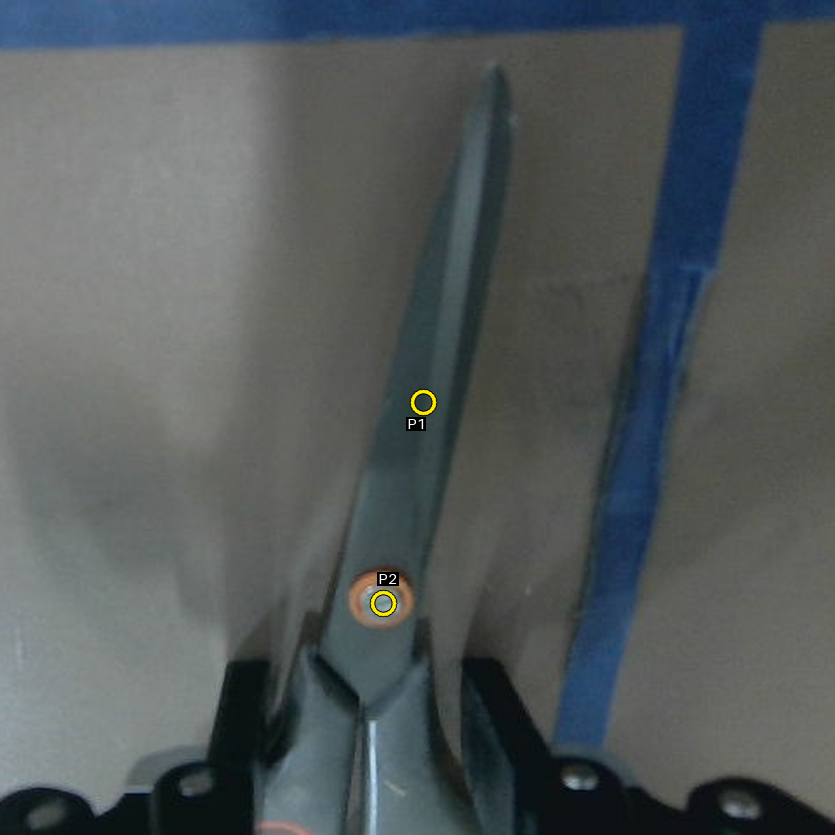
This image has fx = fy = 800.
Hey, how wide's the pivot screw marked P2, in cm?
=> 1.0
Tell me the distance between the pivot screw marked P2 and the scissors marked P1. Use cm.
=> 3.6
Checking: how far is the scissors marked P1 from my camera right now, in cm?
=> 12.3
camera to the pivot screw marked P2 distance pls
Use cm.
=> 13.5
